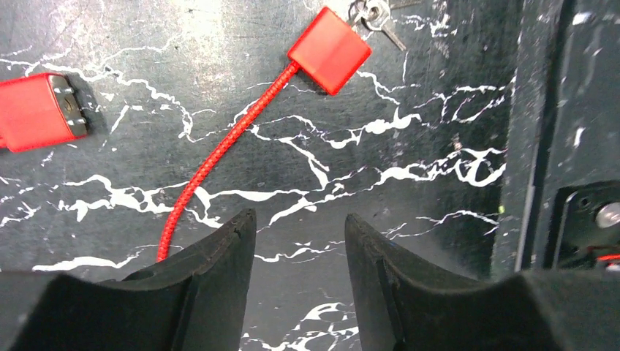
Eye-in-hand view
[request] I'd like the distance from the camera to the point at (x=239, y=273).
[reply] 4.3 inches
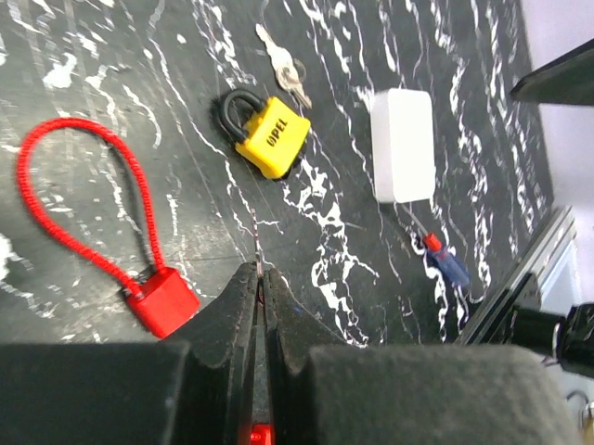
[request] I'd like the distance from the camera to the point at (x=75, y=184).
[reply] 8.5 inches
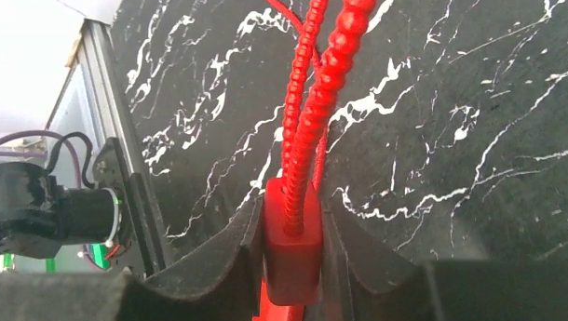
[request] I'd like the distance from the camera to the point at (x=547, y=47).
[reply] 7.0 inches
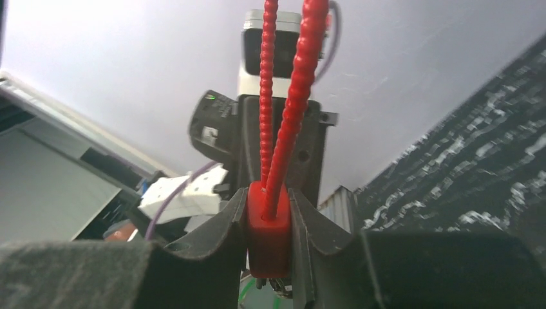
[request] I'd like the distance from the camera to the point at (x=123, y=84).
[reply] 27.9 inches
